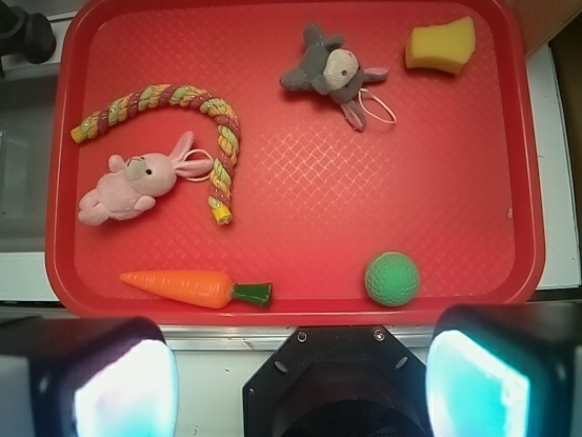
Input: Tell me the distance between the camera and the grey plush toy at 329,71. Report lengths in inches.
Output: Depth: 10.9 inches.
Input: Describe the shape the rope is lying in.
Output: It is bent into a curved arch, like a hook.
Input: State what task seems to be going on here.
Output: A robot gripper seems to be positioned over a tray to pick up or sort small objects.
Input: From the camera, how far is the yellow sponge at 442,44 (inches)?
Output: About 11.0 inches from the camera.
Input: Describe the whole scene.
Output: A red tray with rounded corners holds a handful of small items, including two plush toys, a twisted rope, a carrot, a green textured ball and a yellow sponge. The items are spread out around a mostly empty middle. Parts of a black gripper with glowing, bluish-white pads are visible along the bottom of the view.
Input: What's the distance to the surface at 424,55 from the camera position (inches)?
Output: About 11.1 inches from the camera.
